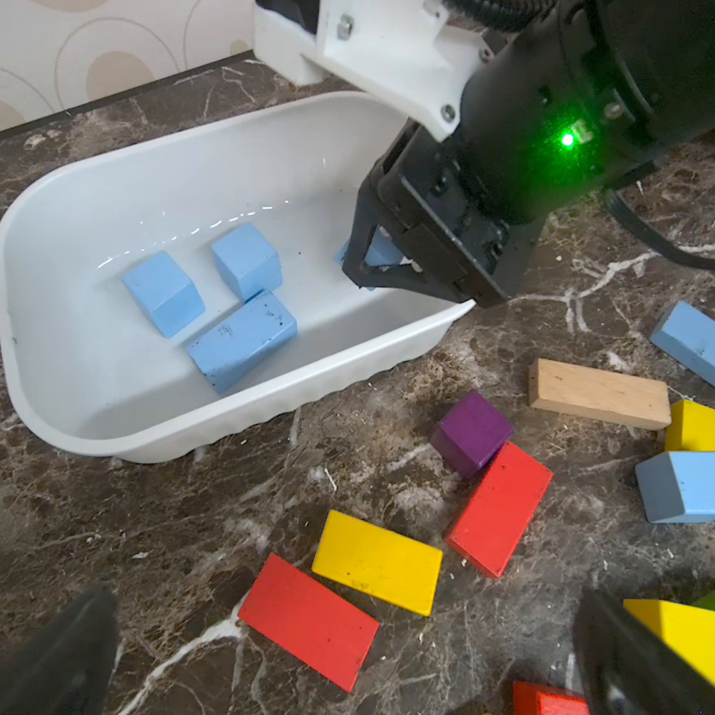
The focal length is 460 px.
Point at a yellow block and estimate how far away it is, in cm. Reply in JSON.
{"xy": [367, 557], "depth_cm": 22.3}
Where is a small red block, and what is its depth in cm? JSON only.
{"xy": [312, 623], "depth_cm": 21.1}
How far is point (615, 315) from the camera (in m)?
0.303
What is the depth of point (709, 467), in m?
0.232
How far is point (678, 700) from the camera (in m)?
0.067
